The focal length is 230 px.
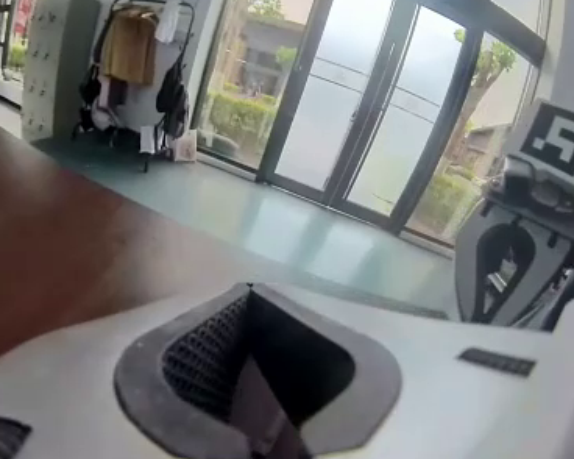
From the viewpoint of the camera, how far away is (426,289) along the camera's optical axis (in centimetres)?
232.2

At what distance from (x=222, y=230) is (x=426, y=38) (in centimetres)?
314.2

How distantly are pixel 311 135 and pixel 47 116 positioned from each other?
12.591 ft

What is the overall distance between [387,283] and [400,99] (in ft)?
6.677

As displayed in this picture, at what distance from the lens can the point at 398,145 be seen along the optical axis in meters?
2.664

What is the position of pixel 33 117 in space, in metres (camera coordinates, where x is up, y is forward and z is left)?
(1.515, 2.059, 3.907)

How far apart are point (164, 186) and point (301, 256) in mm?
1503

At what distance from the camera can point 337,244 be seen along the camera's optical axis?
8.008 feet

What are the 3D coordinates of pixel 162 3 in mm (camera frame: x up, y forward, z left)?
(2462, 1579, 1313)

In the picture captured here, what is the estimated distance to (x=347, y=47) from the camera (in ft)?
7.240

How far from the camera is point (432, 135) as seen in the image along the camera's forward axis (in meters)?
2.541

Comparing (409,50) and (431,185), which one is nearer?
(409,50)

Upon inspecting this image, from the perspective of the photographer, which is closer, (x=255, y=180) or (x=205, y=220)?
(x=205, y=220)

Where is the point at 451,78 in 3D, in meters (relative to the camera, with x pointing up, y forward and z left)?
(1.650, 2.213, -2.068)

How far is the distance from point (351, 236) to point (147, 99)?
3004 millimetres

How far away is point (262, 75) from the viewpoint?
2449mm

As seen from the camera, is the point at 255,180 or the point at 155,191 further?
the point at 255,180

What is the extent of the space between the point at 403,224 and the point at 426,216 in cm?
35.3

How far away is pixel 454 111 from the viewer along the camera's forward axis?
7.784ft

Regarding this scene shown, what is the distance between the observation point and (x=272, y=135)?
2755 mm

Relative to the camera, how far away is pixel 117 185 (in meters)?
1.870
